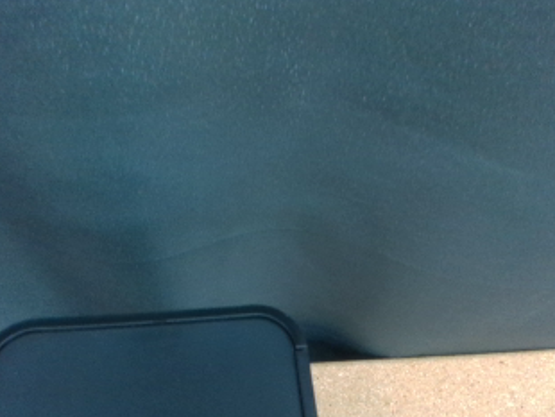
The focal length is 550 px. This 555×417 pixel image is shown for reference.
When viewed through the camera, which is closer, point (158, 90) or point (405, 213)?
point (158, 90)

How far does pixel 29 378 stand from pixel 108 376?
2.6cm

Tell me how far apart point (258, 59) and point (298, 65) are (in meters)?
0.018

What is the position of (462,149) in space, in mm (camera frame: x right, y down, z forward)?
(93, -30, 276)

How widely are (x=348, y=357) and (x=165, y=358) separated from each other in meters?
0.364

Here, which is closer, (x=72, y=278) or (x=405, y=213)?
(x=405, y=213)

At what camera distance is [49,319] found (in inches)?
8.14

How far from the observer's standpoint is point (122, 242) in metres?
0.344

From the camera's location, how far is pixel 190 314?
21.3 cm

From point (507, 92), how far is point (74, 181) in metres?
0.218

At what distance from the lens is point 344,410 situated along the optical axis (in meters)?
0.498

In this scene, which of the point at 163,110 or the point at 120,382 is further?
the point at 163,110

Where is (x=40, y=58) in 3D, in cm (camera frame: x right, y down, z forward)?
(-9.7, -6.2, 22.8)

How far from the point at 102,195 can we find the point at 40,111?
0.065m

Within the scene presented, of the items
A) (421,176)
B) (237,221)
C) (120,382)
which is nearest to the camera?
(120,382)

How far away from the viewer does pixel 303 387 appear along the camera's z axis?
0.201 meters

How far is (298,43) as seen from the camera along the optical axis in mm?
235

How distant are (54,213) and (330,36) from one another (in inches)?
7.37

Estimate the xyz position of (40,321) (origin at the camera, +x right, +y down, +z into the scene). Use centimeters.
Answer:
(-8.8, 4.2, 20.6)

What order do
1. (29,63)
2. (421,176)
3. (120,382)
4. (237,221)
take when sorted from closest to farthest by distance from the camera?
(120,382), (29,63), (421,176), (237,221)

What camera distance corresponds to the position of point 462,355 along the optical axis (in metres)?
0.541

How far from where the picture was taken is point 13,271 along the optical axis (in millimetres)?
374

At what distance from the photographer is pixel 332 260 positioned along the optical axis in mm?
391
